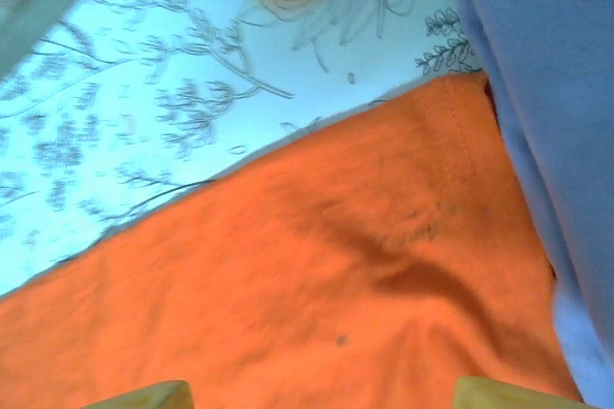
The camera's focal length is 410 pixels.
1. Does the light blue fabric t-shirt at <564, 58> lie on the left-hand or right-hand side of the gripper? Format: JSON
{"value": "right"}
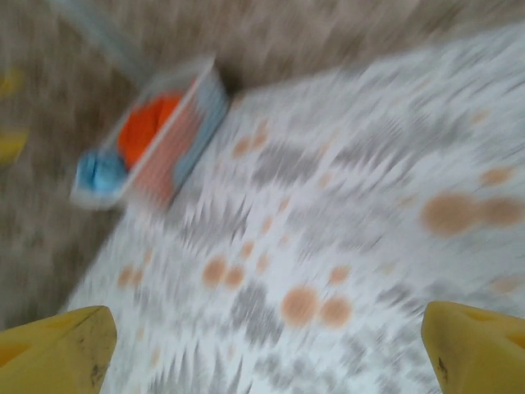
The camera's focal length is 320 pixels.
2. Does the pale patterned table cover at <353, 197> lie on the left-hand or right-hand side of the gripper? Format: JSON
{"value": "right"}
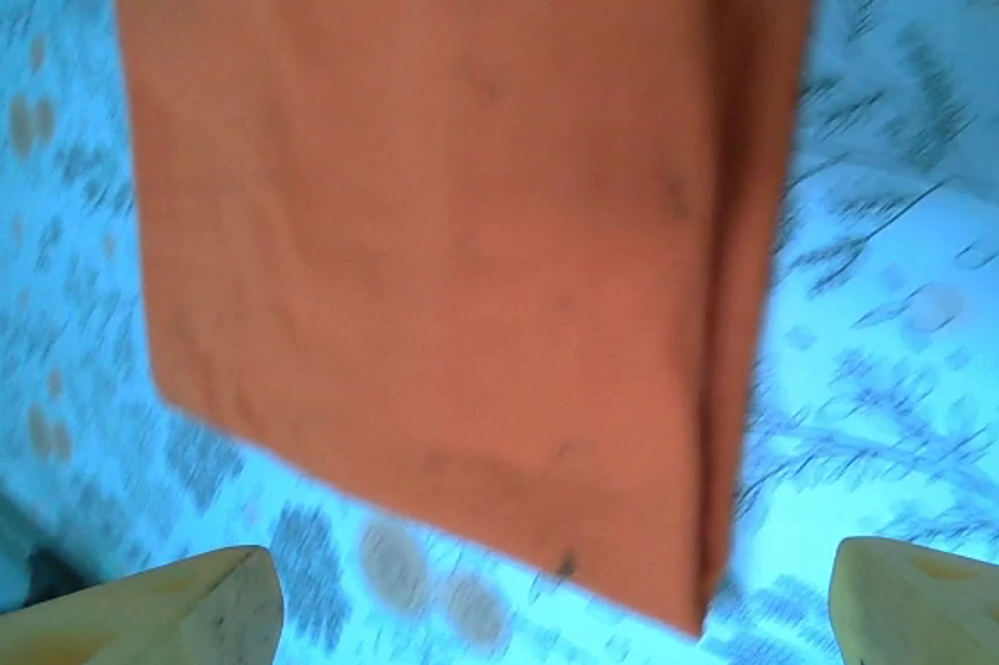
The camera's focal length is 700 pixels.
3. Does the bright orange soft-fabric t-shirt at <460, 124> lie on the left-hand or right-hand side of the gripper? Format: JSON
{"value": "left"}
